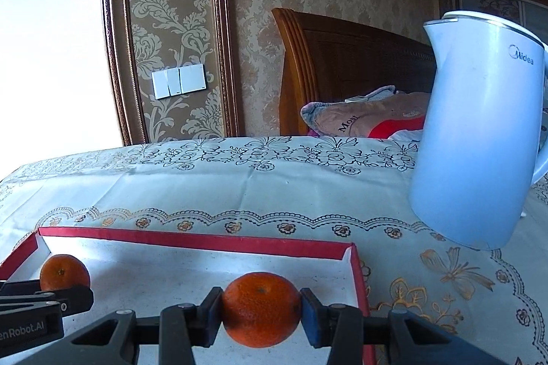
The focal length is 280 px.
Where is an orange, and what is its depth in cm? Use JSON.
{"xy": [261, 303], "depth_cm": 11.7}
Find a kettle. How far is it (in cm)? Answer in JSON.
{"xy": [479, 160], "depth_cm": 19.8}
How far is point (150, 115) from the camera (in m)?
0.780
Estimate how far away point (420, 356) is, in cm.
5.6
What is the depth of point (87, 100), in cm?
66.4
